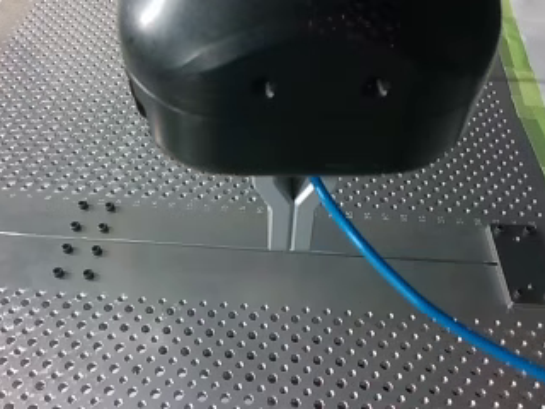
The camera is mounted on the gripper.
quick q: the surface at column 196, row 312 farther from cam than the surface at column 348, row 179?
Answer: No
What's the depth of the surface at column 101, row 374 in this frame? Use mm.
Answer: Around 444 mm
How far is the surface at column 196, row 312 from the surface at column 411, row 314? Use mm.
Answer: Around 206 mm
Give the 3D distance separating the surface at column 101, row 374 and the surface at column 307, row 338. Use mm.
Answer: Around 187 mm
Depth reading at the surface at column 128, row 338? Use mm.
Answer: Around 468 mm
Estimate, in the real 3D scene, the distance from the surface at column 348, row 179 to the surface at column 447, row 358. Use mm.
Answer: Around 232 mm
